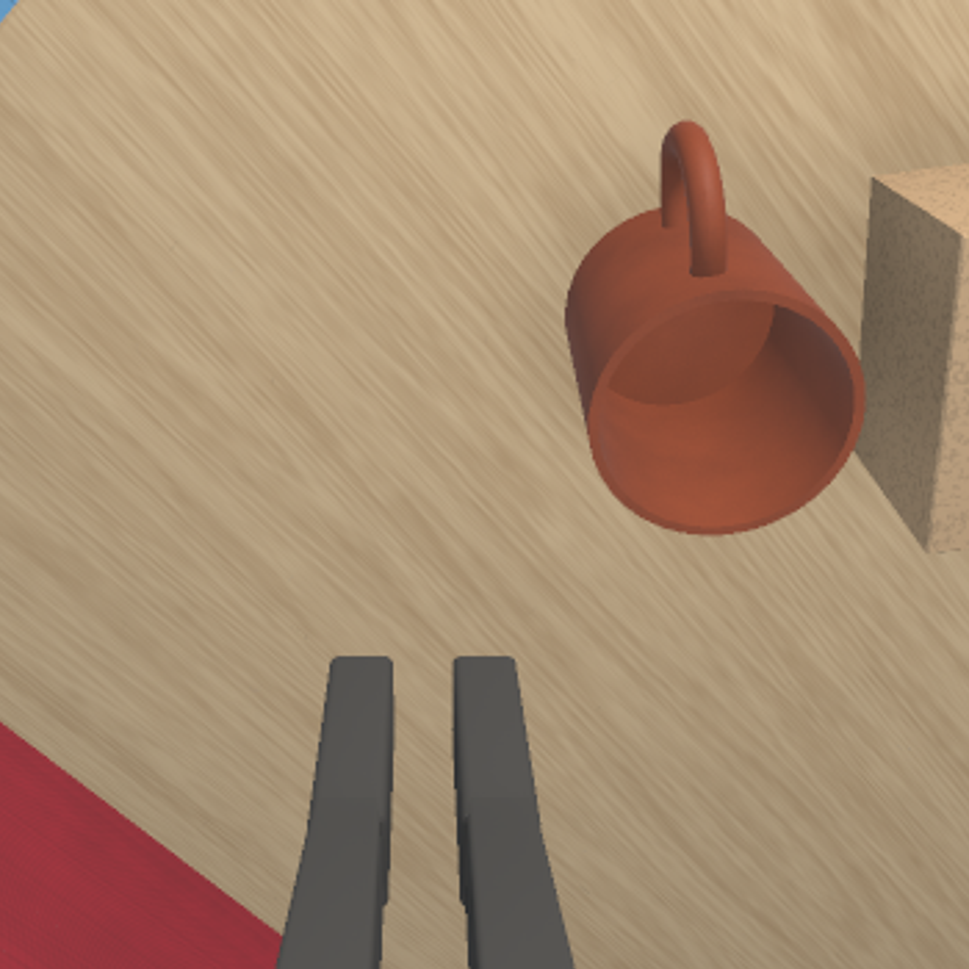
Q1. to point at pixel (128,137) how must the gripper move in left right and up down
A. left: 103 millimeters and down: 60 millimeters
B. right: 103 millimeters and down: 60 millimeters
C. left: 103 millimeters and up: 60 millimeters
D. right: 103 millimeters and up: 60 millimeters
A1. C

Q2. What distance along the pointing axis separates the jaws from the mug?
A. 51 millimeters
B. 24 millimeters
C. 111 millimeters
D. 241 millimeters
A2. D

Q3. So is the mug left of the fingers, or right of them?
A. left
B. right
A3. B

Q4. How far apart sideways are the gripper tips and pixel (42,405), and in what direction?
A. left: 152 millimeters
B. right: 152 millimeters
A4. A

